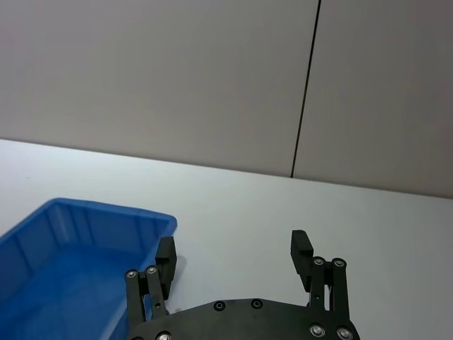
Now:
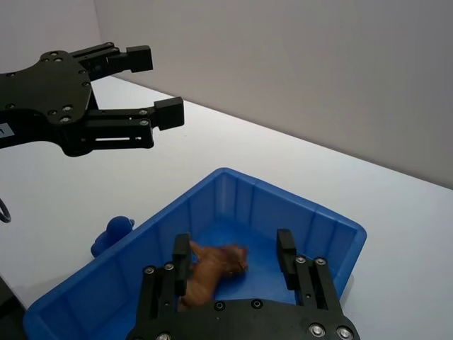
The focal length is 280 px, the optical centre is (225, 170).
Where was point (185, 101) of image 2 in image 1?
[28, 144]
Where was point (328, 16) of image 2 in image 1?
[138, 54]
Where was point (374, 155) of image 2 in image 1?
[207, 160]
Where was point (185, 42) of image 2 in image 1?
[12, 85]
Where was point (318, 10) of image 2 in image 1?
[129, 50]
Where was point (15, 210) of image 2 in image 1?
out of view
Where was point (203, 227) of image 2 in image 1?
[45, 259]
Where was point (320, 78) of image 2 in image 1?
[147, 105]
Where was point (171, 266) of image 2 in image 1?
on the gripper
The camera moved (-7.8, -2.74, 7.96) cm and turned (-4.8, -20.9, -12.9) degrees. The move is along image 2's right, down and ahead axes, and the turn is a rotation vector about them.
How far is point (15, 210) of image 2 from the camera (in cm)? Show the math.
Same point in image 1: out of view, so can't triangulate
Depth by eye ≈ 39.7 cm
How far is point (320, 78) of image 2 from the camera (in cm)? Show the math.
Same point in image 1: (147, 105)
Lens distortion: small
Corrected for the turn = (147, 105) rotated by (4.8, 20.9, 12.9) degrees = (269, 77)
Disparity in x = 269 − 320 = -51 px
Pixels from centre = 269 − 225 = 44 px
Depth = (focal length × move right − pixels from centre × move ahead) / disparity = (280 × (-7.8) − 44 × 7.96) / (-51) = (-2184 − 350.24) / (-51) = -2534.24 / (-51) = 49.7 cm
